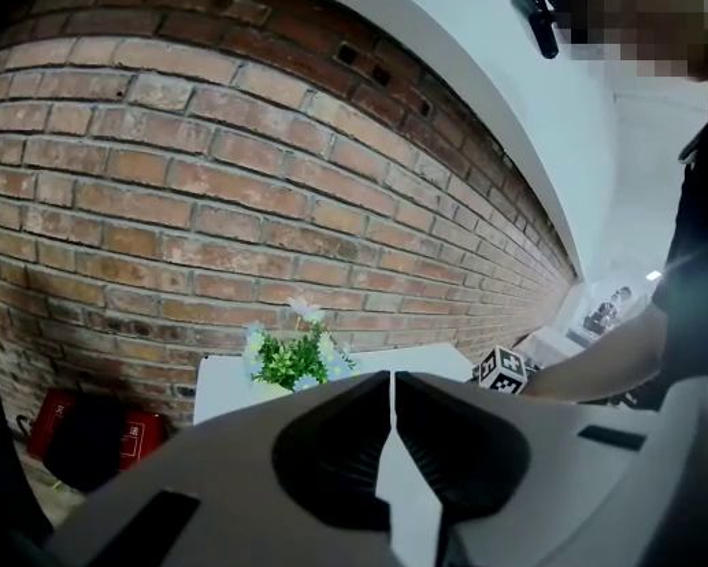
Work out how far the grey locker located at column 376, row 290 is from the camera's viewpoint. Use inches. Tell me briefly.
The camera can't see the grey locker from here.
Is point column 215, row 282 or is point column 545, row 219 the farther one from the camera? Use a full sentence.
Of the two, point column 215, row 282 and point column 545, row 219, the farther is point column 545, row 219.
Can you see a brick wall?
yep
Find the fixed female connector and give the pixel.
I don't see any fixed female connector in this image.
